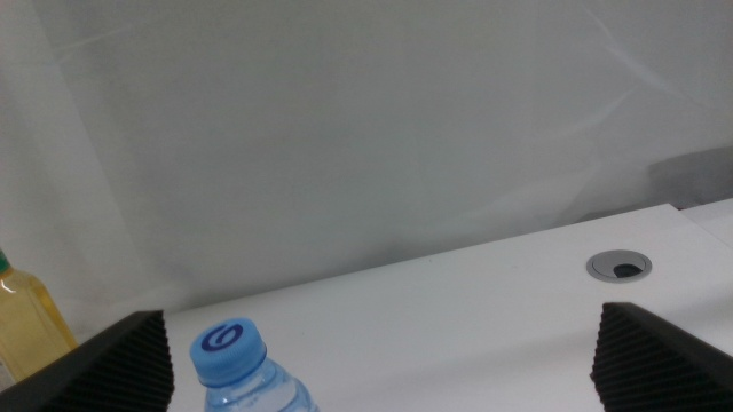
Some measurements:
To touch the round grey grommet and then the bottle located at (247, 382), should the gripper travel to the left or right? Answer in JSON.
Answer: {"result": "left"}
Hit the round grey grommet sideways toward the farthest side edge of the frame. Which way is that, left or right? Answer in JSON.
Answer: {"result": "left"}
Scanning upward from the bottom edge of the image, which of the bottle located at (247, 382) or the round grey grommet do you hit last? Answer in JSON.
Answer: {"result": "the round grey grommet"}
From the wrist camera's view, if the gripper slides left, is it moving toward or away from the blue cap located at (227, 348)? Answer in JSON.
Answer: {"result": "toward"}
